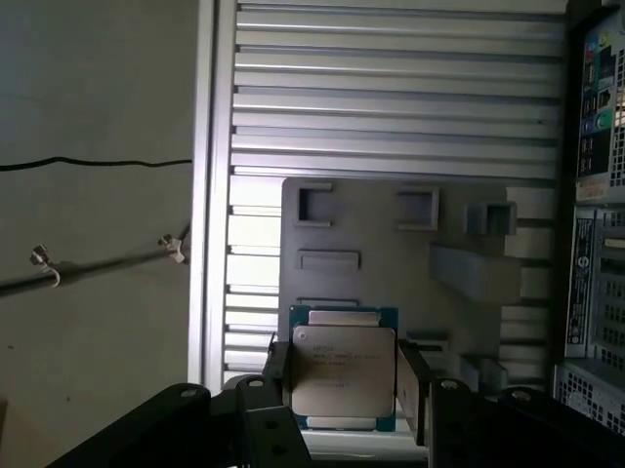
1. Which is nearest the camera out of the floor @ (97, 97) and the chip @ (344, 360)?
the chip
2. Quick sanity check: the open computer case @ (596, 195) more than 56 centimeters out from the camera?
nope
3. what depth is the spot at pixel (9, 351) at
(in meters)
1.262 meters
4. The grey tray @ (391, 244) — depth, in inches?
14.8 inches
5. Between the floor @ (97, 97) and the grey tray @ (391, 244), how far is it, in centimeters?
123.5 centimeters
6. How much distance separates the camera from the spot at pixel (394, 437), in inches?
15.4 inches
